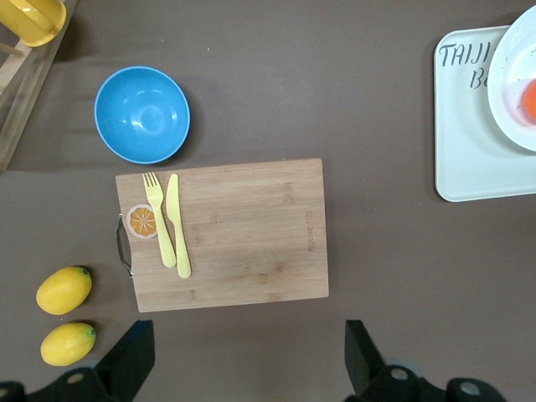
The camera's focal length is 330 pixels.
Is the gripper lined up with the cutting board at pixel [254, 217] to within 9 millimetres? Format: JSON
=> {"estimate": false}
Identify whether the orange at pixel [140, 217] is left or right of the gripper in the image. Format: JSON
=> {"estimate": "left"}
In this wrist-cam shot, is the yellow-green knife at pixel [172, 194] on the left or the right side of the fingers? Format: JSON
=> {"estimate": "left"}
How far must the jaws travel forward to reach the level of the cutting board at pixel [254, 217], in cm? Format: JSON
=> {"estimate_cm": 36.9}
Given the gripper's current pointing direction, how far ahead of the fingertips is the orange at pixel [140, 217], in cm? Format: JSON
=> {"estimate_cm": 36.2}
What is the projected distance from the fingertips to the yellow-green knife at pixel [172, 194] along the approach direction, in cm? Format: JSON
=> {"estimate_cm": 35.9}
